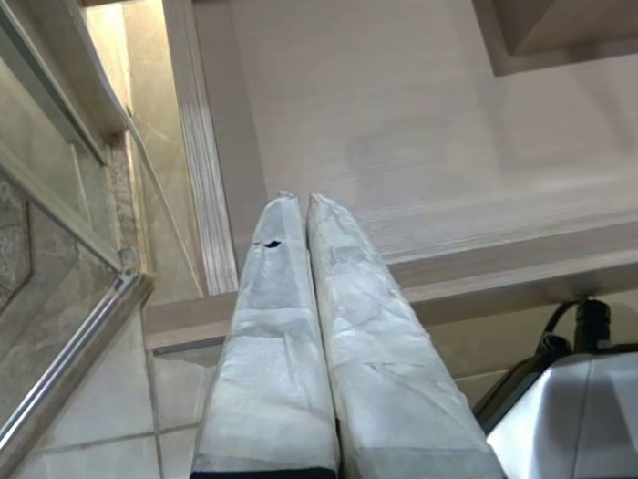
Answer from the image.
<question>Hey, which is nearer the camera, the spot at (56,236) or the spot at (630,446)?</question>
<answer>the spot at (630,446)</answer>
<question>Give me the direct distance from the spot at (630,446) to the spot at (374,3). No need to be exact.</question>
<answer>about 14 inches</answer>
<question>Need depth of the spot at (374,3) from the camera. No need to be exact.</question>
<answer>about 18 inches</answer>
